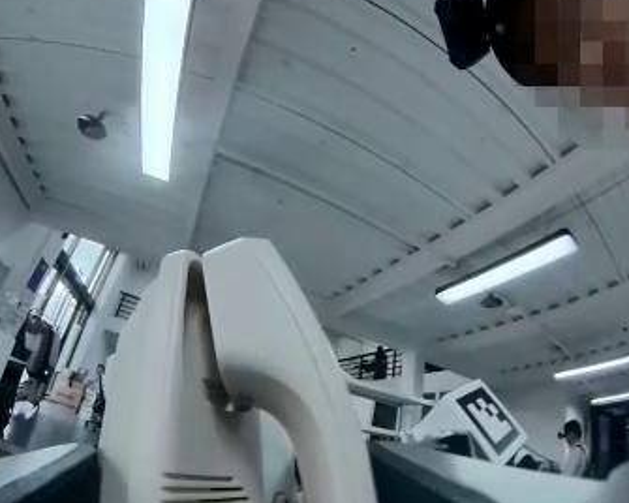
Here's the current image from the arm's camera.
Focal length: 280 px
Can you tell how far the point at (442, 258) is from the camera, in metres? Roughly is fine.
It's roughly 2.52 m from the lens.
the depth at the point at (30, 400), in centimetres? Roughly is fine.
Looks like 256 cm.
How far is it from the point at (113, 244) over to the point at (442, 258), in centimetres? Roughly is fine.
Just about 336 cm.
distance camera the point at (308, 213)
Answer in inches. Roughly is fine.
Around 100 in.
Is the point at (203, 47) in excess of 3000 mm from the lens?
nope
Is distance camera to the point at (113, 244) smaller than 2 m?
nope
